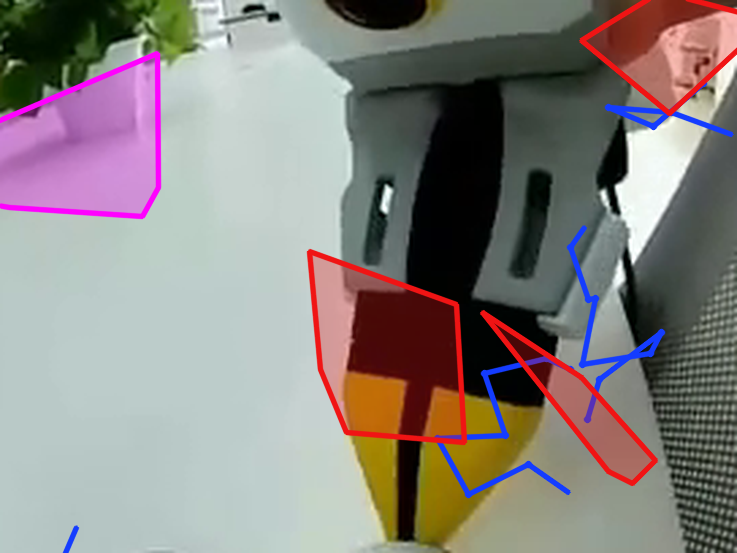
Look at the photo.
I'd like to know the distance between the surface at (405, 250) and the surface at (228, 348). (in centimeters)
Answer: around 12.7 centimeters
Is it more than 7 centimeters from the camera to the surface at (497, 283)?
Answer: yes
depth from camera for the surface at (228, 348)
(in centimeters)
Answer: around 24.9 centimeters
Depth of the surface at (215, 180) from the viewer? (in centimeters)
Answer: around 47.1 centimeters
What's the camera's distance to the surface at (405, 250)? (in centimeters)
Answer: around 15.2 centimeters
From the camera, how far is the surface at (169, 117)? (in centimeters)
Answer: around 76.9 centimeters
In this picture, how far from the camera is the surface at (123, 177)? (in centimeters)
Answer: around 52.8 centimeters
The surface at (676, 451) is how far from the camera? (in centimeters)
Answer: around 18.2 centimeters
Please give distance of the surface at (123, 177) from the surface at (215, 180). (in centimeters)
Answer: around 12.8 centimeters
